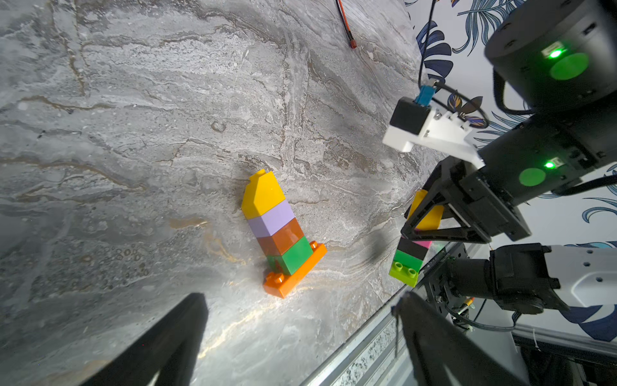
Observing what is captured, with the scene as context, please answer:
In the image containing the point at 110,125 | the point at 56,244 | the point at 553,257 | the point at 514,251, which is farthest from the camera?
the point at 514,251

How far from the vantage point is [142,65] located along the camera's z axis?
18.5cm

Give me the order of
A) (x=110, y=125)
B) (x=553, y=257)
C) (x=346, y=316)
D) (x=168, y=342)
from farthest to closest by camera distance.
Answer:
(x=553, y=257) > (x=346, y=316) > (x=110, y=125) > (x=168, y=342)

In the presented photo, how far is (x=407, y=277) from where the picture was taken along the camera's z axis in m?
0.278

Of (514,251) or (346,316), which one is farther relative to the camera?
(514,251)

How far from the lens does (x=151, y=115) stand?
18.1 cm

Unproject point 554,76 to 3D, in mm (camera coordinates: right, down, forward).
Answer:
(176, -69, 151)

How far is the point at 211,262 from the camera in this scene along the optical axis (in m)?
0.185

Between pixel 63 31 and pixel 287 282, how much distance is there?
0.252m

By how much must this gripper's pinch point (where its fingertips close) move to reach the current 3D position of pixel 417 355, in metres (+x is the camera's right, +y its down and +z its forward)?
(0.044, 0.013, -0.011)

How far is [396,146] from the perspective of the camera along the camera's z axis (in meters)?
0.238

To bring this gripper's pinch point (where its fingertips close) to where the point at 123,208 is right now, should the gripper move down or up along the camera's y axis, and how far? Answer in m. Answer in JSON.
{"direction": "up", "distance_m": 0.033}

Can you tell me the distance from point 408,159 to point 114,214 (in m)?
0.447

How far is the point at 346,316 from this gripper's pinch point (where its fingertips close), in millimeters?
197

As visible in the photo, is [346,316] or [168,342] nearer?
[168,342]

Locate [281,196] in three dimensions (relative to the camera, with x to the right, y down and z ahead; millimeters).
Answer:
(-22, 12, 207)

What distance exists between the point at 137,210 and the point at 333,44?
1.157 ft

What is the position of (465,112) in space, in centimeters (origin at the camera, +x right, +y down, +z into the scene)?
(47.8, -19.5, 63.7)

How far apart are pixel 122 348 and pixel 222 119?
18.2cm

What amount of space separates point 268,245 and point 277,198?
42mm

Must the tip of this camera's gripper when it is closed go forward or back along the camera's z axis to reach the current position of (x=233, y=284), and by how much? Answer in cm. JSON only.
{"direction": "forward", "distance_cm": 9.6}

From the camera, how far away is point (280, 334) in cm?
20.7

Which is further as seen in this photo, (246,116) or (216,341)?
(246,116)

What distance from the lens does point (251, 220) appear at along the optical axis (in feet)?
0.669

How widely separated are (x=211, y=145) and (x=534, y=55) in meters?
0.260

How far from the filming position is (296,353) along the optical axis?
0.213 metres

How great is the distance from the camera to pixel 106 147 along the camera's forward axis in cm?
15.9
